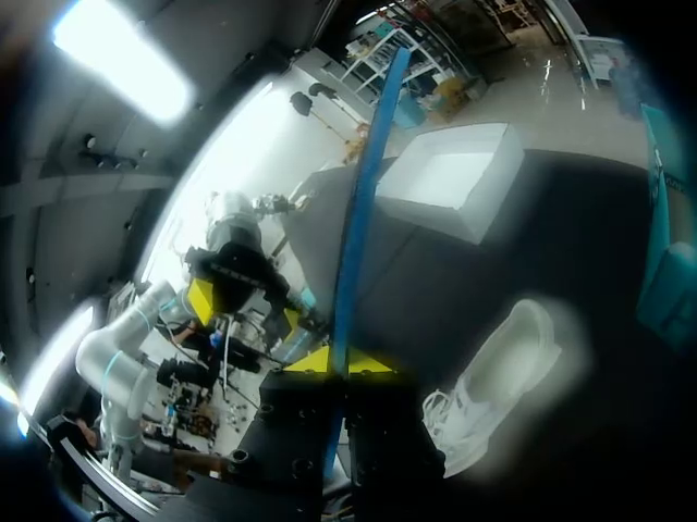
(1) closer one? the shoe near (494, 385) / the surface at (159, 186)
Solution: shoe near (494, 385)
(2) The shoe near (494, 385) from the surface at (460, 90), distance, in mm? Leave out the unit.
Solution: 3469
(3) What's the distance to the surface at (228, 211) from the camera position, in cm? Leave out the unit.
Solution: 33.7
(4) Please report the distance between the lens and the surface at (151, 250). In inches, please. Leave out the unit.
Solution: 136.0
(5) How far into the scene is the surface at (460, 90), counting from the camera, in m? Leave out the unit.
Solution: 2.142
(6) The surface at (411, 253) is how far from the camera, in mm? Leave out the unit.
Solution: 548
